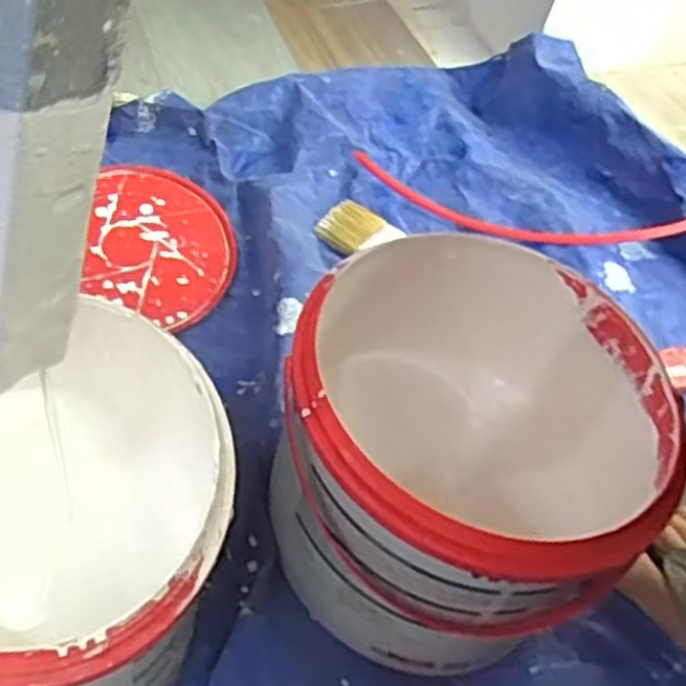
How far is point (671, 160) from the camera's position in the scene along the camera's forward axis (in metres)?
0.76

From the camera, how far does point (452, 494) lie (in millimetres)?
528

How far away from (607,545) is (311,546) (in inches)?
6.20

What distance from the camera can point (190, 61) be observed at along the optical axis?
0.84 meters

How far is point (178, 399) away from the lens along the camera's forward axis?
0.51 m

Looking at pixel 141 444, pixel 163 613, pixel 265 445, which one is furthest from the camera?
pixel 265 445

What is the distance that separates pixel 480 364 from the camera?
0.56 m

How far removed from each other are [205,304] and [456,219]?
9.63 inches

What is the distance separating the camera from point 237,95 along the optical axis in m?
0.76

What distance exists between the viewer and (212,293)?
25.67 inches

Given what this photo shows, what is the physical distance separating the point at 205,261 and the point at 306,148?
157mm

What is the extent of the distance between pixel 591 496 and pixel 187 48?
23.44 inches

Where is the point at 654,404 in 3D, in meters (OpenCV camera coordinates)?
(0.148, 0.023, 0.468)

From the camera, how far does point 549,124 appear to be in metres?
0.80

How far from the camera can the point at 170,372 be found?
1.648 feet

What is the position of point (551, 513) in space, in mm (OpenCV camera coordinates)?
(110, 89, 530)

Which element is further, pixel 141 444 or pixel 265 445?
pixel 265 445

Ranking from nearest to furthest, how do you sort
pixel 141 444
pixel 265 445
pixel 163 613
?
pixel 163 613 < pixel 141 444 < pixel 265 445

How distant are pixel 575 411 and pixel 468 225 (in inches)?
9.82

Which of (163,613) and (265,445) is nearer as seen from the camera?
(163,613)

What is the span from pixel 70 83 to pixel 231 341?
0.40 meters

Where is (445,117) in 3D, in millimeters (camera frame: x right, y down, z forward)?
(96, -221, 794)
